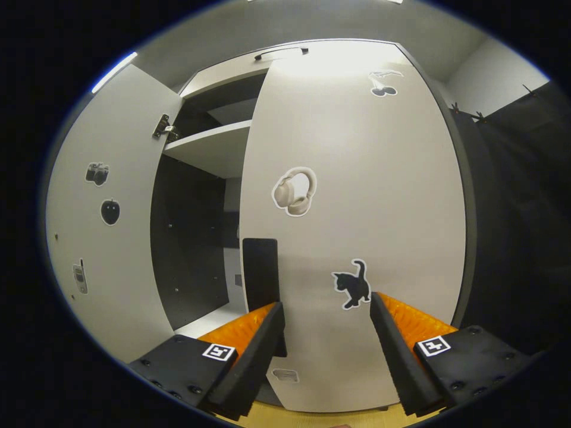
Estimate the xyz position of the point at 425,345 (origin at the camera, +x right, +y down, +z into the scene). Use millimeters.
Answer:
(59, 69, 49)

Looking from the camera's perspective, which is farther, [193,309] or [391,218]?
[193,309]

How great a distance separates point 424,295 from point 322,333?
0.126 m

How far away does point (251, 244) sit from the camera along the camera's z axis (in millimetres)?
181

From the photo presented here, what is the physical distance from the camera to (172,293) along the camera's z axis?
36.0 centimetres

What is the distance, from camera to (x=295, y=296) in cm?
18.1

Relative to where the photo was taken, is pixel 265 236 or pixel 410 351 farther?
pixel 265 236

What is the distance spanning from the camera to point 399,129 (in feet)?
0.577

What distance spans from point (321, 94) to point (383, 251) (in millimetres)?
232

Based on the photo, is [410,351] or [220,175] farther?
[220,175]

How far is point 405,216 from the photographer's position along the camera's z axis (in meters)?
0.165

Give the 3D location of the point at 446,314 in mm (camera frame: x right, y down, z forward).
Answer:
(187, 142, 137)

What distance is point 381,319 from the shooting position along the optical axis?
9.5 cm

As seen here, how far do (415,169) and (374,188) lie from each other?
0.058 metres

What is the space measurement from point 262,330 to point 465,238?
0.233 metres

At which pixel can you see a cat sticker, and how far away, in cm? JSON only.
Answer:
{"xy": [351, 284], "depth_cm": 17.0}

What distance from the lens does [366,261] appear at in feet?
0.555

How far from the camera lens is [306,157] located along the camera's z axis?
0.195 m
